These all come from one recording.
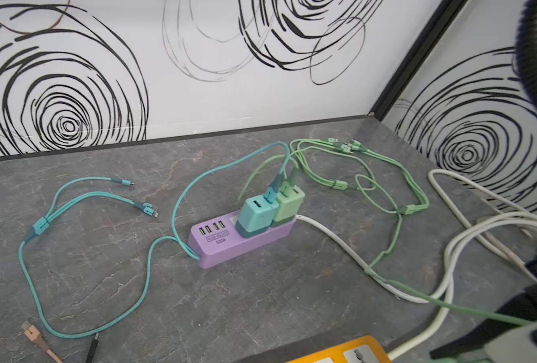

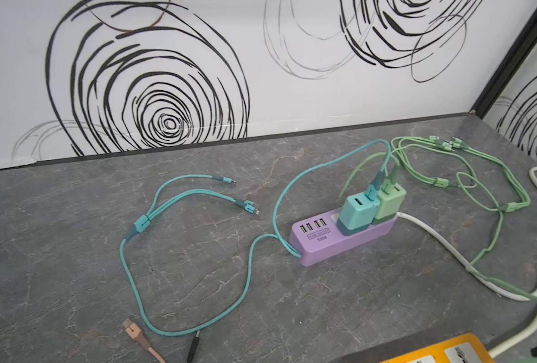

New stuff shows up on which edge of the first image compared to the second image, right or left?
Right

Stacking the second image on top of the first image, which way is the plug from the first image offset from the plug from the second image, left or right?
Left

